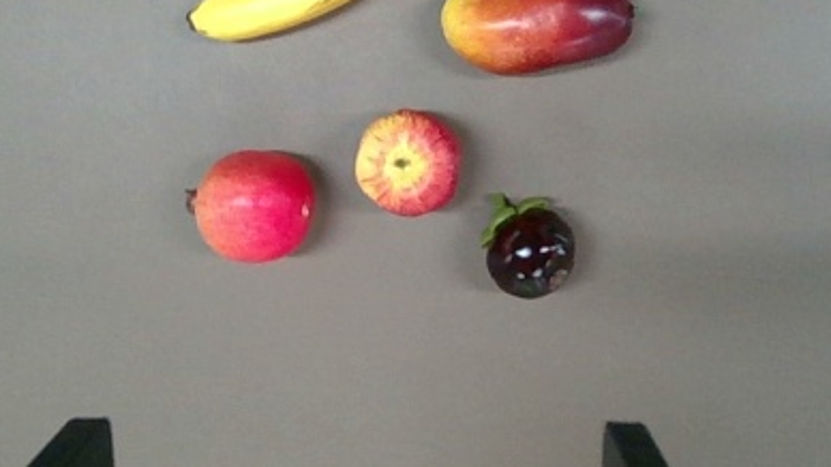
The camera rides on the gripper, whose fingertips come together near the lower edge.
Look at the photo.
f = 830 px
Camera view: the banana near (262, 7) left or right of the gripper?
left
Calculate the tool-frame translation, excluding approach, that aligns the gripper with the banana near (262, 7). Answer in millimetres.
left 89 millimetres and up 123 millimetres
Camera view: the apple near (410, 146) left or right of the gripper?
right
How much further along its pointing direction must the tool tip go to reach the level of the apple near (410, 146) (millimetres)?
368 millimetres
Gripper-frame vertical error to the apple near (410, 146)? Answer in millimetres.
up 33 millimetres
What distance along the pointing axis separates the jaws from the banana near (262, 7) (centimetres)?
40.7 centimetres
